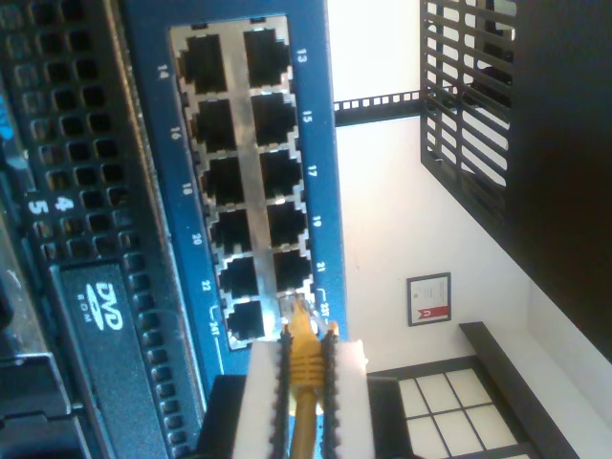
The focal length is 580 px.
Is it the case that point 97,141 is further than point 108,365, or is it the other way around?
point 108,365

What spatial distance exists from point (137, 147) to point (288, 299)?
59mm

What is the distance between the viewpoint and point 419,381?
3.82 metres

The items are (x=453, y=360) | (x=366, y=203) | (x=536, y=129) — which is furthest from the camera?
(x=453, y=360)

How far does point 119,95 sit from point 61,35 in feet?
0.05

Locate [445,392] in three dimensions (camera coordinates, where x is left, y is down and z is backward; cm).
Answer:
(-83.1, 104.2, -368.9)

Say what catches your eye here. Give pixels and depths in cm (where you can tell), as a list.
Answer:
- blue switch (163, 125): 13.4 cm
- cable (304, 403)

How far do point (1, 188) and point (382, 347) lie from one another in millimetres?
3977

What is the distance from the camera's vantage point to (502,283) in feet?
12.70

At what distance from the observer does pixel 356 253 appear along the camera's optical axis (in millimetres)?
3526

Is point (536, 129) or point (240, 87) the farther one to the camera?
point (536, 129)

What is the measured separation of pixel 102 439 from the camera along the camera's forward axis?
6.18 inches

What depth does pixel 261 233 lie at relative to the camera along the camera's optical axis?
0.15 m

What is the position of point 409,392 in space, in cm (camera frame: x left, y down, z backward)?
(-61.8, 105.8, -374.0)

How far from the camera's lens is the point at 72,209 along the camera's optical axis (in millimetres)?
129

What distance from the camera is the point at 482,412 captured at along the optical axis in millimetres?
3472

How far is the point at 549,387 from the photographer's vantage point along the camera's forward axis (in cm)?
357.0

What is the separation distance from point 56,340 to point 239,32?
0.279ft
